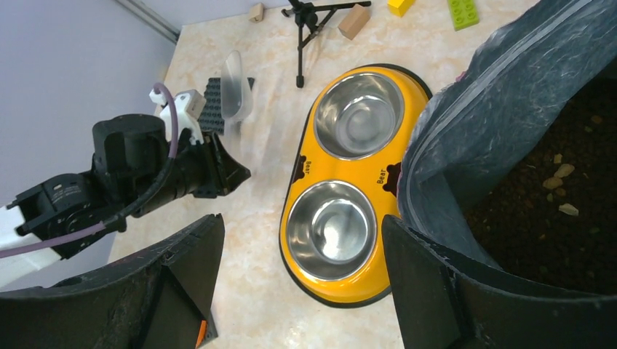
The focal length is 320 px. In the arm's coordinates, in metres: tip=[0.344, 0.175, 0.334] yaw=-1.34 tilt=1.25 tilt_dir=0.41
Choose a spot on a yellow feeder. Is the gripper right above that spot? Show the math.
Yellow feeder: pixel (369, 105)
Where the gripper would land: (418, 263)
Error right in the picture: about -0.045 m
Error up in the picture: about 0.241 m
Picture right, in the arm's axes = (cos(yaw), sin(yaw)) = (cos(-1.34), sin(-1.34)) = (0.229, -0.973)
Picture up, in the arm's axes = (-sin(yaw), cos(yaw)) = (0.973, 0.229)
Move = error right * picture right + error up * picture up = -0.045 * (0.229, -0.973) + 0.241 * (0.973, 0.229) = (0.224, 0.099) m
New position = tip + move = (0.344, 0.175) + (0.224, 0.099) = (0.568, 0.274) m
Length of the move = sqrt(0.224^2 + 0.099^2) = 0.245 m
Lined up (within 0.02 m)? 0.245 >= 0.02, so no
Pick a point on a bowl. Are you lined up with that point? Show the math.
Bowl: pixel (330, 221)
Where the gripper would land: (418, 263)
Error right in the picture: about -0.120 m
Error up in the picture: about 0.065 m
Picture right, in the arm's axes = (cos(yaw), sin(yaw)) = (cos(-1.34), sin(-1.34)) = (0.229, -0.973)
Picture up, in the arm's axes = (-sin(yaw), cos(yaw)) = (0.973, 0.229)
Move = error right * picture right + error up * picture up = -0.120 * (0.229, -0.973) + 0.065 * (0.973, 0.229) = (0.036, 0.132) m
New position = tip + move = (0.344, 0.175) + (0.036, 0.132) = (0.380, 0.307) m
Length of the move = sqrt(0.036^2 + 0.132^2) = 0.137 m
Lined up (within 0.02 m)? 0.137 >= 0.02, so no
